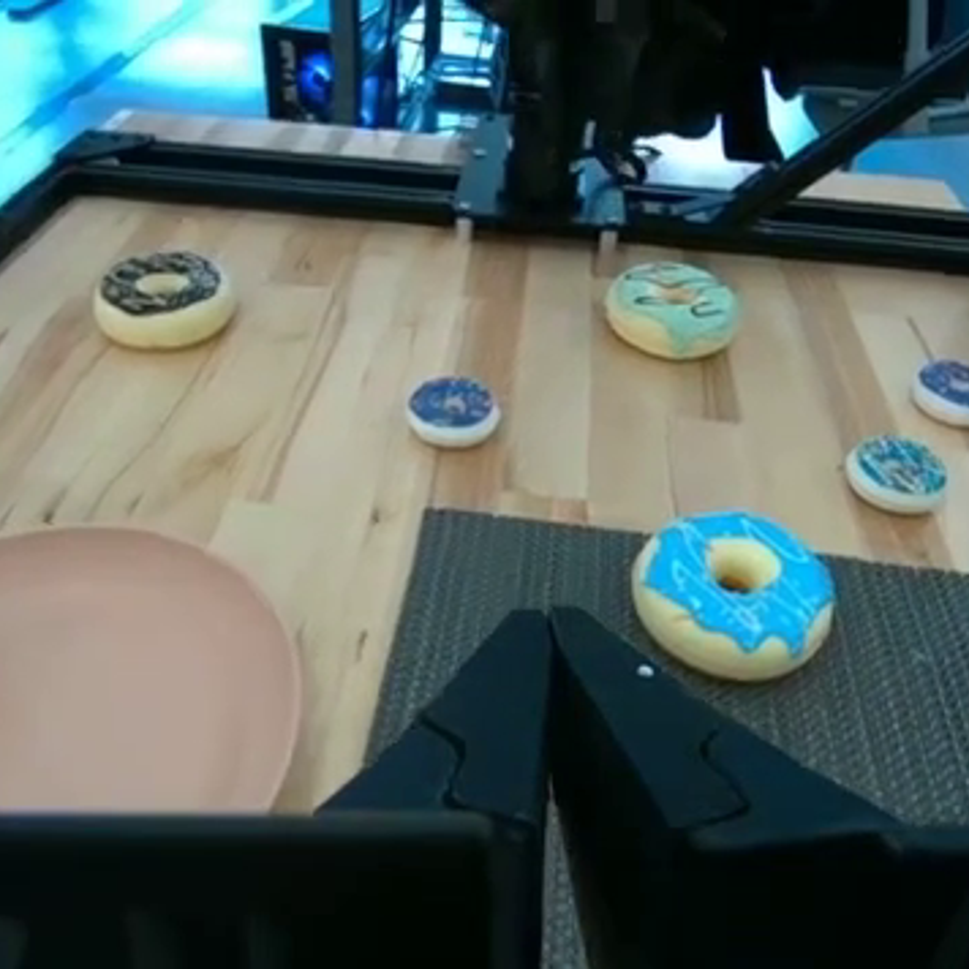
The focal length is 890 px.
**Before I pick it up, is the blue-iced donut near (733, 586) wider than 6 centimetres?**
Yes

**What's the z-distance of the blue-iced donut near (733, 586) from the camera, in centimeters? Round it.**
38 centimetres

